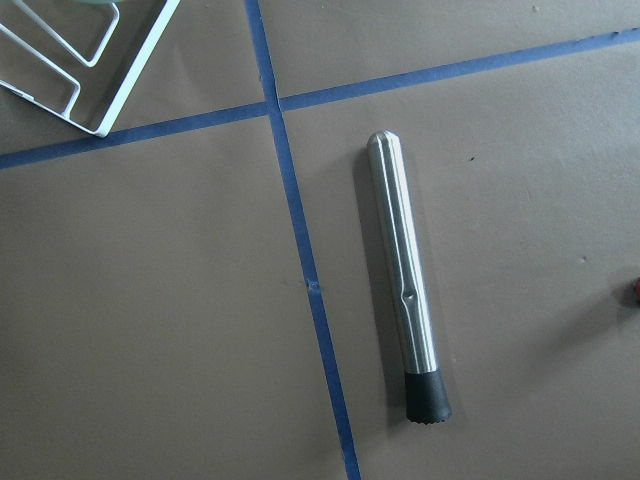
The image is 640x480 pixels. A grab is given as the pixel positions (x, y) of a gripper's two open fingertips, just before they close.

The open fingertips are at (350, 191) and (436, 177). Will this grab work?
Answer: No

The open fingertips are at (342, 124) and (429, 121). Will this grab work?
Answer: No

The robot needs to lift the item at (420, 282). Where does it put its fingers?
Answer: [[372, 279], [433, 269]]

